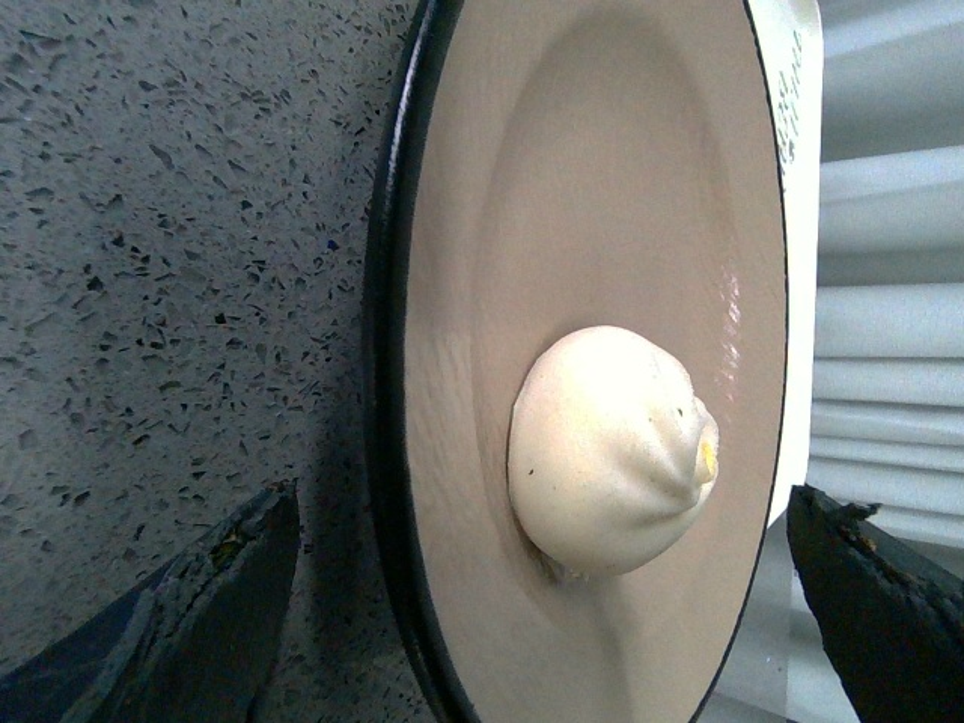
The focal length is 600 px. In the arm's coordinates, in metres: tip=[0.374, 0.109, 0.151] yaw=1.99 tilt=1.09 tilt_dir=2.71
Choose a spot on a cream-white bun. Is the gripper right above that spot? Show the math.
Cream-white bun: pixel (613, 440)
Spot straight below the gripper: (483, 498)
Error right in the picture ≈ 0.028 m
Error up in the picture ≈ 0.011 m
Picture right, in the arm's axes = (cos(yaw), sin(yaw)) = (cos(1.99), sin(1.99)) = (-0.407, 0.913)
Picture up, in the arm's axes = (-sin(yaw), cos(yaw)) = (-0.913, -0.407)
Move = error right × picture right + error up × picture up = 0.028 × (-0.407, 0.913) + 0.011 × (-0.913, -0.407) = (-0.021, 0.021) m
Target = tip + move = (0.374, 0.109) + (-0.021, 0.021) = (0.353, 0.130) m
Length of the move = √((-0.021)² + 0.021²) = 0.030 m
Lined up (within 0.02 m)? 0.030 ≥ 0.02, so no
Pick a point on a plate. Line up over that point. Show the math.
Plate: pixel (580, 176)
Spot straight below the gripper: (483, 498)
Error right in the picture ≈ 0.056 m
Error up in the picture ≈ 0.081 m
Picture right, in the arm's axes = (cos(yaw), sin(yaw)) = (cos(1.99), sin(1.99)) = (-0.407, 0.913)
Picture up, in the arm's axes = (-sin(yaw), cos(yaw)) = (-0.913, -0.407)
Move = error right × picture right + error up × picture up = 0.056 × (-0.407, 0.913) + 0.081 × (-0.913, -0.407) = (-0.097, 0.018) m
Target = tip + move = (0.374, 0.109) + (-0.097, 0.018) = (0.277, 0.127) m
Length of the move = √((-0.097)² + 0.018²) = 0.099 m
Lined up already (within 0.02 m)? 0.099 ≥ 0.02, so no
